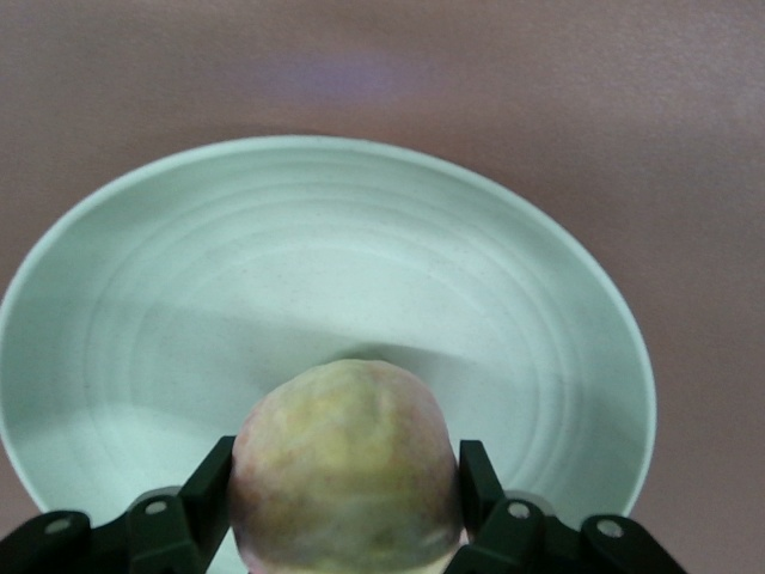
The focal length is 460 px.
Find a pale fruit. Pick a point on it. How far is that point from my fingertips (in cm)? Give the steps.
Where the fingertips would meet: at (354, 457), depth ≈ 16.4 cm
Pale fruit: at (343, 483), depth ≈ 11.3 cm
Forward = object depth - fingertip depth = 11.3 - 16.4 = -5.1 cm
Right of the fingertips ≈ 0.1 cm
Down from the fingertips ≈ -1.2 cm
Distance = √(forward² + right² + down²) = √((-5.1)² + 0.1² + (-1.2)²) = 5.2 cm
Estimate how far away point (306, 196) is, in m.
0.137
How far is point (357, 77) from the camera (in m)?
0.133
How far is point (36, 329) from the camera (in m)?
0.146
